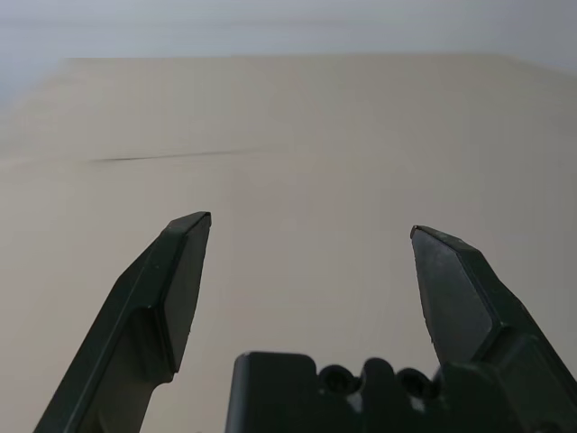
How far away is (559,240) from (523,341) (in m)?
0.266

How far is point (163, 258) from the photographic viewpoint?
89 millimetres

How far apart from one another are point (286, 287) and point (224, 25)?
0.579 meters

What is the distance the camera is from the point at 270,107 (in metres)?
0.548

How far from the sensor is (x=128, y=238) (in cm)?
30.0

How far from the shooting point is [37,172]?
407mm

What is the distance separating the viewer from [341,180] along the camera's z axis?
0.367m

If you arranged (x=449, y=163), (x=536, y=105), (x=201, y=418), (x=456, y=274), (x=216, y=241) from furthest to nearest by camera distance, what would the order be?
(x=536, y=105), (x=449, y=163), (x=216, y=241), (x=201, y=418), (x=456, y=274)

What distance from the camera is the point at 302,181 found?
0.368 m

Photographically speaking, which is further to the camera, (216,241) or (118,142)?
(118,142)

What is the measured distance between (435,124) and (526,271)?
0.280 meters

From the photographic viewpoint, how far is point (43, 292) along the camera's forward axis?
0.251 meters

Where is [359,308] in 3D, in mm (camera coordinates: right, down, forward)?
(47, 59, 231)

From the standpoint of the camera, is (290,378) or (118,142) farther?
(118,142)

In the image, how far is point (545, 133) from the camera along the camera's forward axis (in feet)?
1.455

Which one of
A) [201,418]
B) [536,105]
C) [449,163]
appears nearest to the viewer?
[201,418]

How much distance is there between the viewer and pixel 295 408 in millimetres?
55

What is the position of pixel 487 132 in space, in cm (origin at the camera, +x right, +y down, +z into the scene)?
(25.6, -10.9, 45.1)

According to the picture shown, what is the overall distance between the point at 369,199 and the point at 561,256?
6.05 inches

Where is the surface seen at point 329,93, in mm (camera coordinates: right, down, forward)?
(71, -205, 589)

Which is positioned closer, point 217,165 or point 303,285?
point 303,285

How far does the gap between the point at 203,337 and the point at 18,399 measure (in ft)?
0.321

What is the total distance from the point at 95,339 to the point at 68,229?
0.292 m
